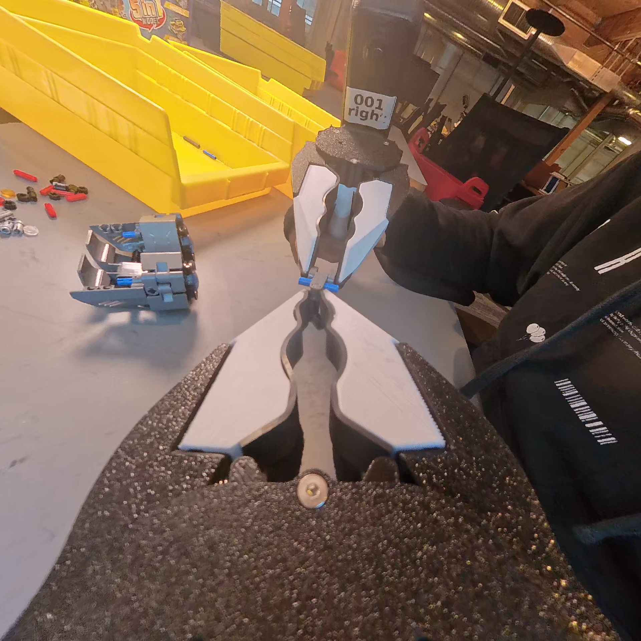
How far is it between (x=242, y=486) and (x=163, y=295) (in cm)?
17.1

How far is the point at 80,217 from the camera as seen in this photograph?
24.1cm

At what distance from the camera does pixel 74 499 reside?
0.124 metres

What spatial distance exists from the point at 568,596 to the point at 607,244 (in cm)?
30.7

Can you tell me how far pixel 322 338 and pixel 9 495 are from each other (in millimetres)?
204

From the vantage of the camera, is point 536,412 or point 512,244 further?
point 512,244

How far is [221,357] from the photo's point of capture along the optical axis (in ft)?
0.295

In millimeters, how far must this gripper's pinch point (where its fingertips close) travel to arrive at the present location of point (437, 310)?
283

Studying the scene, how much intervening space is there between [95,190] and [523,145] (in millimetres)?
1385

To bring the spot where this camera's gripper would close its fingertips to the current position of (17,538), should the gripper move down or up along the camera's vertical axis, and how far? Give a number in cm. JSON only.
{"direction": "down", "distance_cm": 10.4}

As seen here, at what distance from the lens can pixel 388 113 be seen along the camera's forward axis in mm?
218

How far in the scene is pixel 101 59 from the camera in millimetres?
368

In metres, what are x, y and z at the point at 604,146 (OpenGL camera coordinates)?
(4.959, 3.043, -4.691)

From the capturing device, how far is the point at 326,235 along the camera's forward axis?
256 mm

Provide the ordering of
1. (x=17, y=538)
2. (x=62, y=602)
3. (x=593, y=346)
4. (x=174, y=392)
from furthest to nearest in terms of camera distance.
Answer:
(x=593, y=346) → (x=17, y=538) → (x=174, y=392) → (x=62, y=602)

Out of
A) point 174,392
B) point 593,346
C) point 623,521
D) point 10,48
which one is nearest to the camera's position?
point 174,392

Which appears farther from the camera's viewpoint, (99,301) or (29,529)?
(99,301)

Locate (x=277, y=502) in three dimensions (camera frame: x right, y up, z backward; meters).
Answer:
(-0.008, -0.034, -0.050)

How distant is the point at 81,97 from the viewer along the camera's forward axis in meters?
0.238

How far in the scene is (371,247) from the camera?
0.185 metres

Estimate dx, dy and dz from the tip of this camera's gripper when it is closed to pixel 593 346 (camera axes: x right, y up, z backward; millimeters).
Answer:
(206, -34, -51)

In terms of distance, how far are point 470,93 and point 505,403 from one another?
21.410 ft

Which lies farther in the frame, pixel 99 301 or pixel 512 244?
pixel 512 244

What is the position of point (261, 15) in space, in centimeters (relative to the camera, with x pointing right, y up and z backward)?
(-66.3, 345.3, -304.5)

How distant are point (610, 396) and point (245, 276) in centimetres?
30.2

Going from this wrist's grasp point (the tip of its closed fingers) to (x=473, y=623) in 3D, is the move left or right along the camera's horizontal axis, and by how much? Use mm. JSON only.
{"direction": "right", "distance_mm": 22}

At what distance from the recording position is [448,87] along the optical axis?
15.498ft
